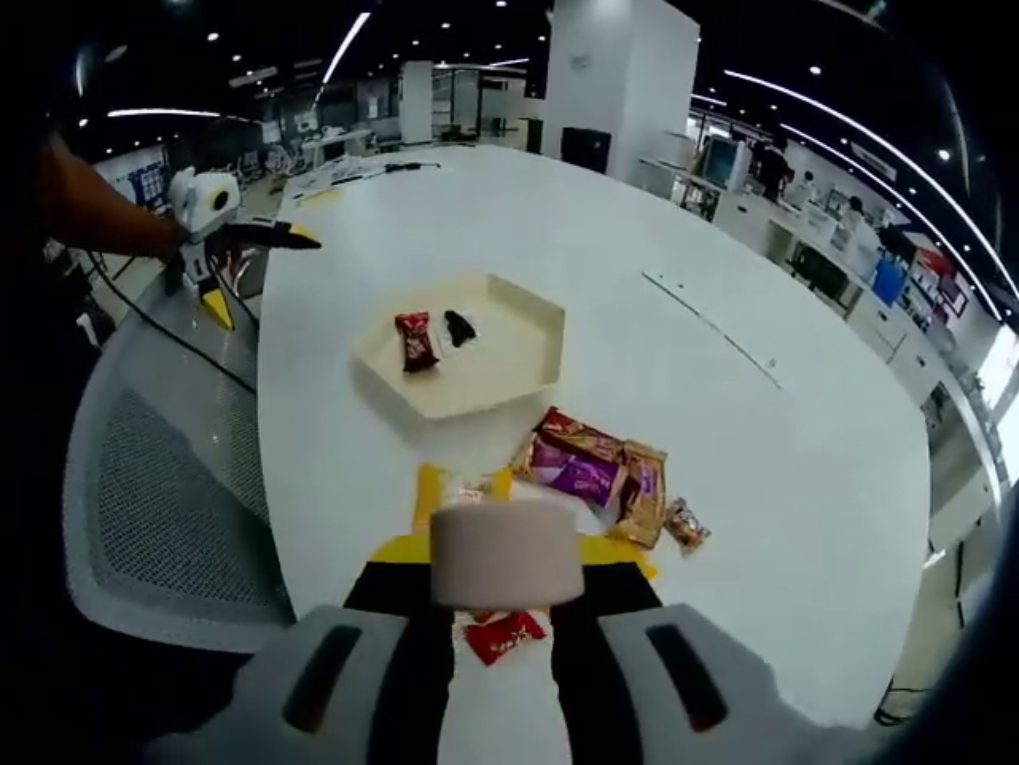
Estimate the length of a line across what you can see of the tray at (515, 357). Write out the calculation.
True size ≈ 20.7 cm
Edges: (371, 369), (564, 321)
Size in pixels = √((564 - 371)² + (369 - 321)²) = 199 px
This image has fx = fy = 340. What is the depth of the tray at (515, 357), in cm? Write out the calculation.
Distance from the camera = focal length × true size / size in pixels = 340 × 20.7 / 199 = 35.4 cm
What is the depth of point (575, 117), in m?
2.356
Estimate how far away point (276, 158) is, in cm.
411.3
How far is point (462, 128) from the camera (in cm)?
528.1
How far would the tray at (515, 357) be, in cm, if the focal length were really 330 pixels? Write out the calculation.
Distance from the camera = focal length × true size / size in pixels = 330 × 20.7 / 199 = 34.3 cm
